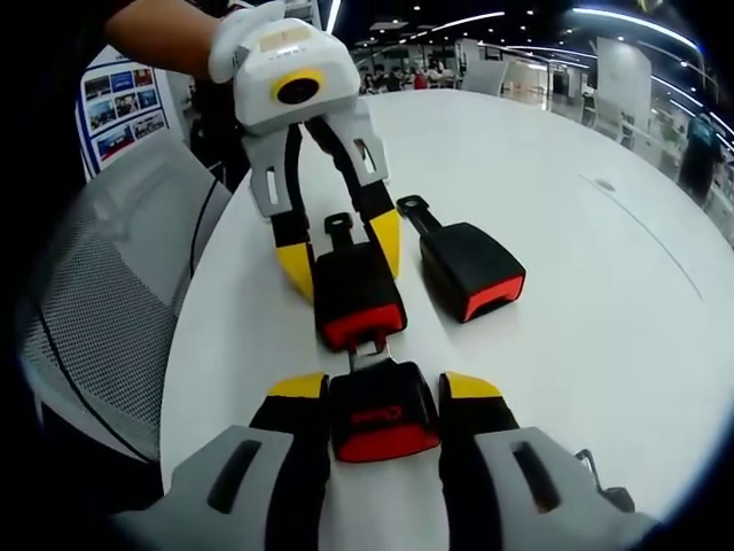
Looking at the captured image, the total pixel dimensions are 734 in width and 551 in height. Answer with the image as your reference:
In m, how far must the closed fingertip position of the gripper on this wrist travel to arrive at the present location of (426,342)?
0.038

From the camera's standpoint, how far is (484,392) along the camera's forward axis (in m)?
0.081

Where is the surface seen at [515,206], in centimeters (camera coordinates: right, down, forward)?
(15.6, -7.1, 23.0)

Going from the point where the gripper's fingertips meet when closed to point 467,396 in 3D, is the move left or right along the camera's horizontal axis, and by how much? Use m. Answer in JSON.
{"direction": "right", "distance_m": 0.032}

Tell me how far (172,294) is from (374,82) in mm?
5646

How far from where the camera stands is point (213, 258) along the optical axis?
0.830 ft

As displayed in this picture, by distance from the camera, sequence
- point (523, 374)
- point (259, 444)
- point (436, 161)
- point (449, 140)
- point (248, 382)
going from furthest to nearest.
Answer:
point (449, 140) > point (436, 161) > point (248, 382) > point (523, 374) > point (259, 444)

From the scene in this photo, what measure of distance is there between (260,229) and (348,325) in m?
0.210

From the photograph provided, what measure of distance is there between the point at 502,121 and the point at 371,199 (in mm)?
650

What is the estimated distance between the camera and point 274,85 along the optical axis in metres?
0.087

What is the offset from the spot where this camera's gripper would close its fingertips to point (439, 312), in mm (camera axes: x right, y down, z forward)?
(40, -33, 32)

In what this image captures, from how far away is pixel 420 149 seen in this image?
38.2 cm

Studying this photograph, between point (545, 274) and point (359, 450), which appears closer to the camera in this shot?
point (359, 450)

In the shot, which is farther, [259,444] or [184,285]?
[184,285]

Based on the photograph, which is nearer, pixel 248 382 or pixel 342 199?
pixel 248 382

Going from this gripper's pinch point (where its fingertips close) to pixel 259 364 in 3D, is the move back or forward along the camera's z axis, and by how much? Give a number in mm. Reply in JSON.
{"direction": "forward", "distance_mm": 23}

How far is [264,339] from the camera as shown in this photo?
0.536ft

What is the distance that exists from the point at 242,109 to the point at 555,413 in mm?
242

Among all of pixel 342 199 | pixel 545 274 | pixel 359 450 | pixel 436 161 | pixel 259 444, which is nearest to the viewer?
pixel 259 444

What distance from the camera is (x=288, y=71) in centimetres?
8.4

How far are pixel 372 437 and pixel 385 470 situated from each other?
0.103 feet

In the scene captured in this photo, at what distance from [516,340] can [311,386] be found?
12.4cm

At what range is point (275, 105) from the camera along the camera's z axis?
9.8 centimetres

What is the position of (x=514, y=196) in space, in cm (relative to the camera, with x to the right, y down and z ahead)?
(16.5, -8.6, 24.3)

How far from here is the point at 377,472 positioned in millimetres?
93

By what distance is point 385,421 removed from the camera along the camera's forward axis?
0.090m

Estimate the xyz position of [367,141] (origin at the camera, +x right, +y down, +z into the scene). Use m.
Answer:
(-0.005, -0.089, 0.152)
